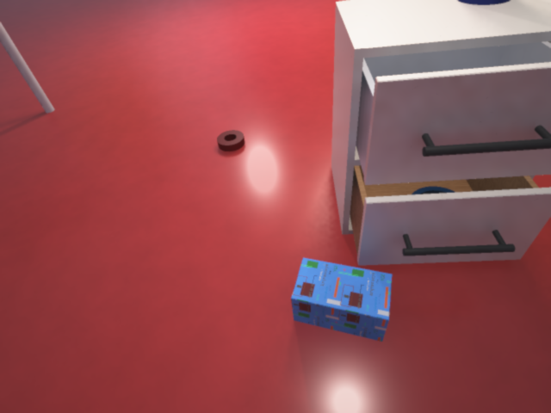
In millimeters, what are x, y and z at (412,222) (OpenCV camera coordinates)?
(193, 22, 462)

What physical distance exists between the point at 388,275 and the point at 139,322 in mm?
386

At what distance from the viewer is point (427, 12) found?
0.441 meters

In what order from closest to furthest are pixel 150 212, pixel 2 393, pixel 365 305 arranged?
1. pixel 365 305
2. pixel 2 393
3. pixel 150 212

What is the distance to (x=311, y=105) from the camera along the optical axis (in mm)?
953

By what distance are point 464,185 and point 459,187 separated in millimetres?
12

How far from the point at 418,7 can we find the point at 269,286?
1.534ft

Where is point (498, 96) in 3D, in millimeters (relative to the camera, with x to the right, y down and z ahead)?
(237, -117, 349)

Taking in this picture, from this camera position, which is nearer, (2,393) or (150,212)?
(2,393)

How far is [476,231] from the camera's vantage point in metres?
0.471

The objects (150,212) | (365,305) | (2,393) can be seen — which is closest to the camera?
(365,305)

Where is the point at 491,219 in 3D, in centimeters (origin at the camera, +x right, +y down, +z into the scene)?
(29.8, 1.8, 45.4)

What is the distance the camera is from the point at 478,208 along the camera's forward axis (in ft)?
1.442

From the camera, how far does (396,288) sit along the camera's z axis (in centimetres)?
51.5

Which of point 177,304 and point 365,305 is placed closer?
point 365,305

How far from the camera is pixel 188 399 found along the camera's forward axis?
1.415 ft

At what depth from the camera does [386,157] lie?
408 mm

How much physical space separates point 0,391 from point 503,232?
74.7 cm

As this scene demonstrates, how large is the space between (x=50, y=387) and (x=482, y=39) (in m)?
0.705

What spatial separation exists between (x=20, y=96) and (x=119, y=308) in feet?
3.663

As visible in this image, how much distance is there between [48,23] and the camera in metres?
1.966

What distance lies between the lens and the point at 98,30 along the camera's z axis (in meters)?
1.749
